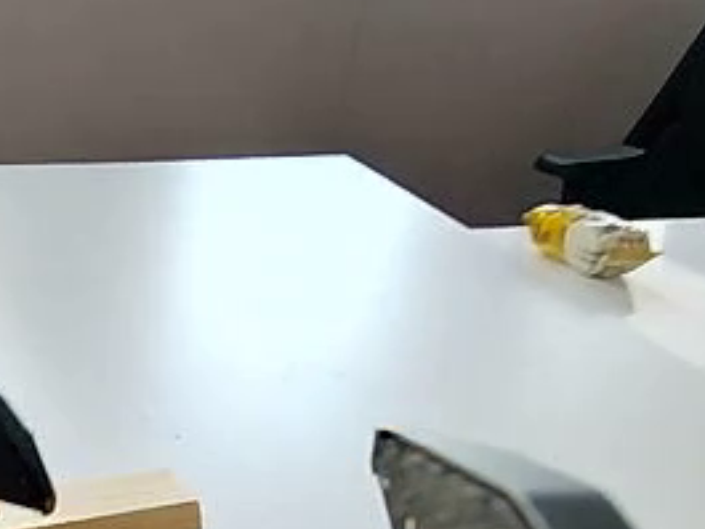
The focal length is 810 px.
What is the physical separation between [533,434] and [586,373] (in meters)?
0.094

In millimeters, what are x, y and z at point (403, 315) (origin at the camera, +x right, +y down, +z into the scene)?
(34, 36, 594)

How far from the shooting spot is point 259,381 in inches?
18.83

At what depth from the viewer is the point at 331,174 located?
2.913 ft

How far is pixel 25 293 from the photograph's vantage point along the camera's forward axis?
1.738 feet

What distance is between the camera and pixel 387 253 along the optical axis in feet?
2.297

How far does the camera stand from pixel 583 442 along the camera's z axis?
481 mm

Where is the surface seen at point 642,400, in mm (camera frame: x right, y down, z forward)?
(171, 85, 534)

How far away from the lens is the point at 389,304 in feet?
1.986

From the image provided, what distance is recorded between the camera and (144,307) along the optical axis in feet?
1.781

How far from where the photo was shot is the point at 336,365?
514 mm

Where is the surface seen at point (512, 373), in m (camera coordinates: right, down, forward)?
(0.098, 0.070, 0.540)

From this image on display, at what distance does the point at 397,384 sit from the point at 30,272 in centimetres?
27.4

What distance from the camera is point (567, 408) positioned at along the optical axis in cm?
51.3
